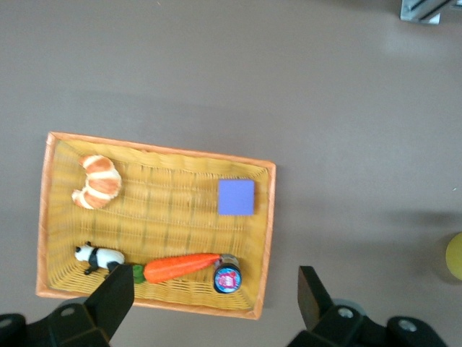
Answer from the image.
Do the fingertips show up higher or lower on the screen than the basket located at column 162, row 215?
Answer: Lower
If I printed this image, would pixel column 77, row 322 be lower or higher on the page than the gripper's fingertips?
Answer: Lower
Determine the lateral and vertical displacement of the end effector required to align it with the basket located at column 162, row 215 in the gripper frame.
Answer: Left 5.0 in / down 1.8 in
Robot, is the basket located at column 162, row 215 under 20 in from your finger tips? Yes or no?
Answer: Yes
